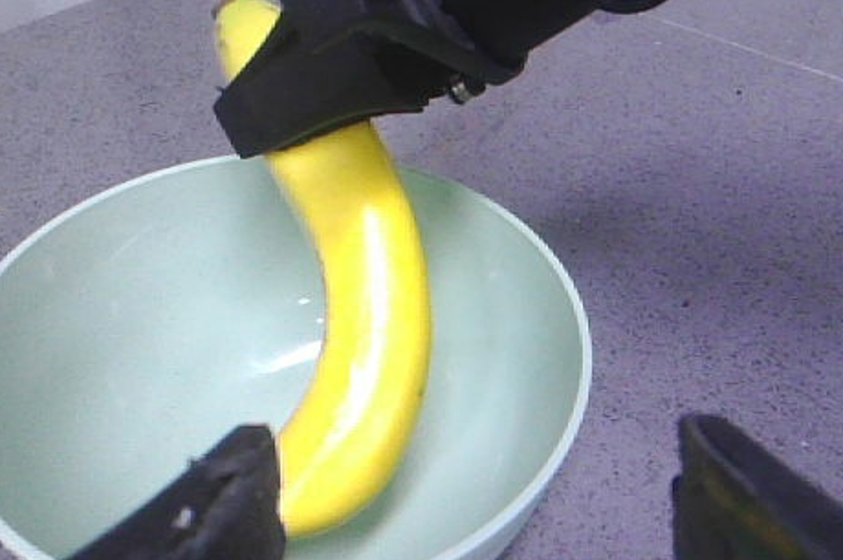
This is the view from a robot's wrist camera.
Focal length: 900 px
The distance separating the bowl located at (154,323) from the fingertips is 26 centimetres.
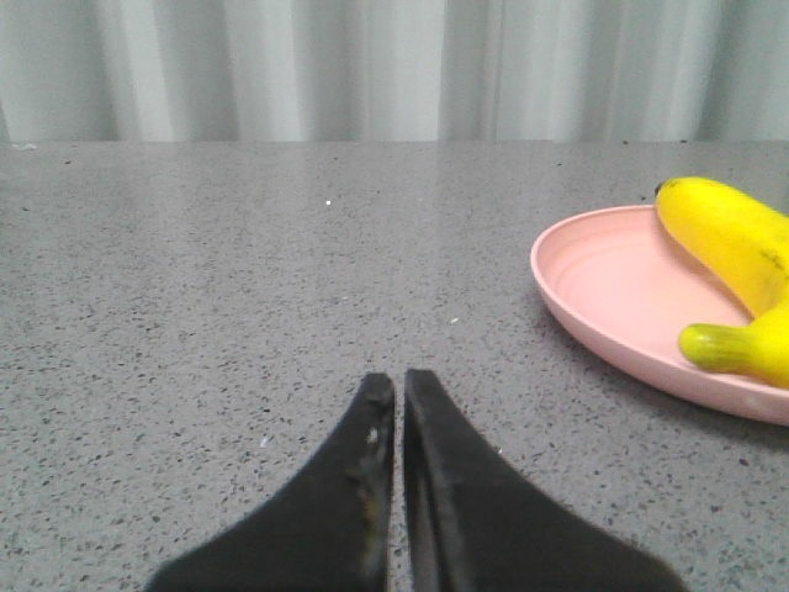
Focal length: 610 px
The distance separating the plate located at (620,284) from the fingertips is 26 centimetres.
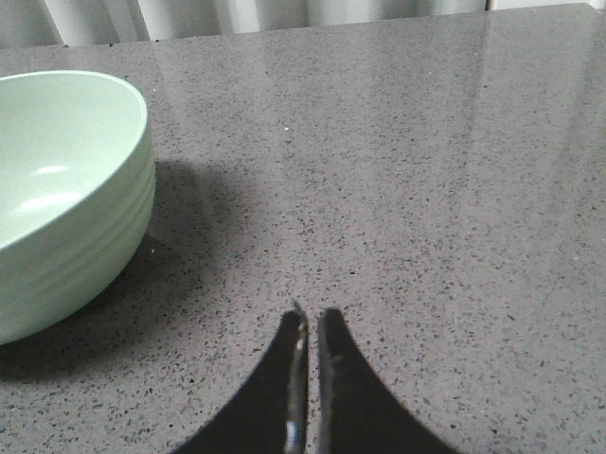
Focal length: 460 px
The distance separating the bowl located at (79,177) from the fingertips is 28 centimetres.
